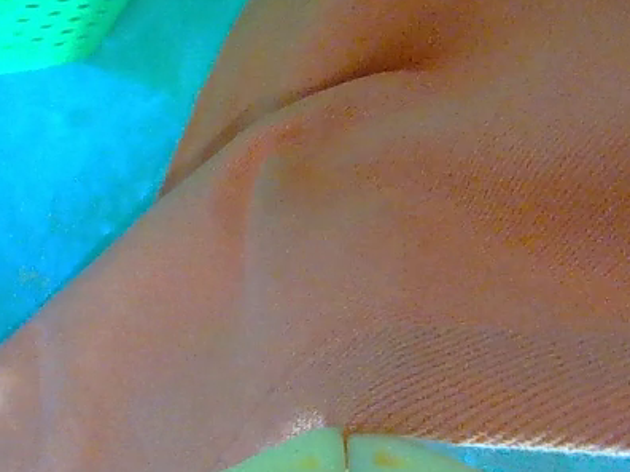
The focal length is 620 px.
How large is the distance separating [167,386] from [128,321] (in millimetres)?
33

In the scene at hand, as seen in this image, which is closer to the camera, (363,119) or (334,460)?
(334,460)

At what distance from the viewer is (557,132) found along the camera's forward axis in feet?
0.490

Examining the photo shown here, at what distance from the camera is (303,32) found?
0.623 feet

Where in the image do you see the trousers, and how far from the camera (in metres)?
(538, 231), 0.140 metres

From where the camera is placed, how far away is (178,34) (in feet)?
0.847

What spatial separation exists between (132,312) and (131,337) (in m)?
0.013

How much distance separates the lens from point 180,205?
23.2 centimetres

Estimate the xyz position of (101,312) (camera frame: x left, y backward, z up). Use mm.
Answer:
(95, -280, -34)

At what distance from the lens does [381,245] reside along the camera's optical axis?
142 mm

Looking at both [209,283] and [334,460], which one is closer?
[334,460]

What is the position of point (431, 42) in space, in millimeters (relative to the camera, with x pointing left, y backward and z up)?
(-35, -184, 59)

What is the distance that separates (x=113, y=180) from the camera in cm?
29.4

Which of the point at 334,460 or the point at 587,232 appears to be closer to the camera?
the point at 334,460

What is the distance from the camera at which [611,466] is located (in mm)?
186

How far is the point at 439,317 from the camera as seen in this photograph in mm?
124

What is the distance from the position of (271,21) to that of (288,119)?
4.0 centimetres

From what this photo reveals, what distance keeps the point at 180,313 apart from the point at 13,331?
0.534ft
